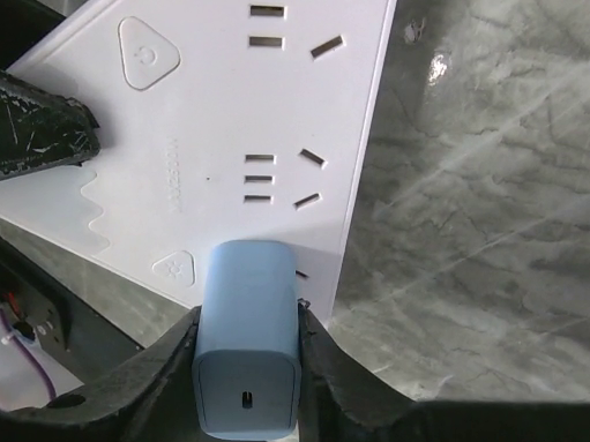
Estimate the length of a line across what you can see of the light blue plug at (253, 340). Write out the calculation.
True size ~ 2.5 cm
Opposite edges: (196, 340), (298, 340)
Size in pixels = 298 - 196 = 102 px
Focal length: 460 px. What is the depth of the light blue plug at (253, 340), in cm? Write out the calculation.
Distance from the camera = focal length * true size / size in pixels = 460 * 2.5 / 102 = 11.3 cm
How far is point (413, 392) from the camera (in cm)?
19.7
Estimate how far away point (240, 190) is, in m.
0.13
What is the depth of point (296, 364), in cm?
9.5
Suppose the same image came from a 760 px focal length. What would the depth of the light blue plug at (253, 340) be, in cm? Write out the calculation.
Distance from the camera = focal length * true size / size in pixels = 760 * 2.5 / 102 = 18.6 cm
